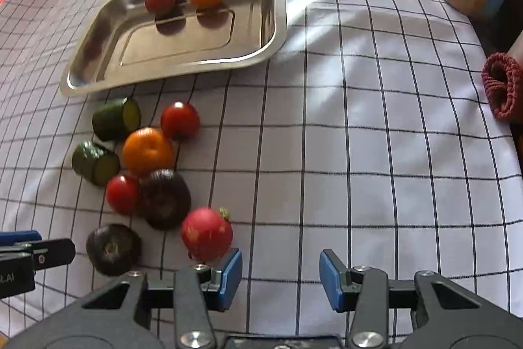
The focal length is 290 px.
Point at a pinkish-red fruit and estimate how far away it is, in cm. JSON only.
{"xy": [206, 234], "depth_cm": 18.6}
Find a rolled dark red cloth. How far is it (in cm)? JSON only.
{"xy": [513, 86], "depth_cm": 19.6}
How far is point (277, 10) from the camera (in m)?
0.25
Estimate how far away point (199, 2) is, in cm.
28.7
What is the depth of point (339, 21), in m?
0.28
